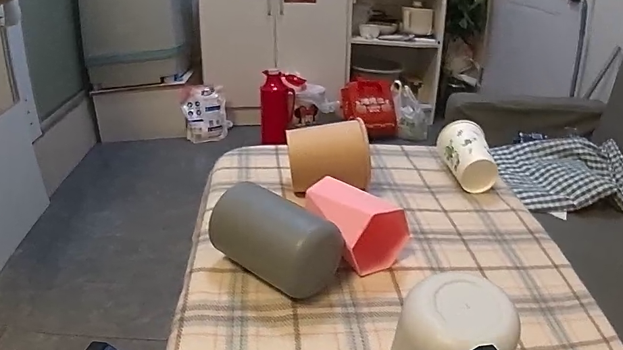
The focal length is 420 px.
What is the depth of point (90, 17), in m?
1.594
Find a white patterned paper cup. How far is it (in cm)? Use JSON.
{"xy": [469, 156], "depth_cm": 47.4}
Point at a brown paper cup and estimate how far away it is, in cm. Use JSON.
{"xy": [329, 156], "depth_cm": 44.6}
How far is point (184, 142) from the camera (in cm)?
189.2
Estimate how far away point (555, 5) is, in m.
1.285
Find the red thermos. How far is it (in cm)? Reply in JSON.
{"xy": [271, 105], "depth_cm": 166.8}
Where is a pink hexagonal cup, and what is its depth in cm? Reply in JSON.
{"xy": [365, 223], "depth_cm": 34.2}
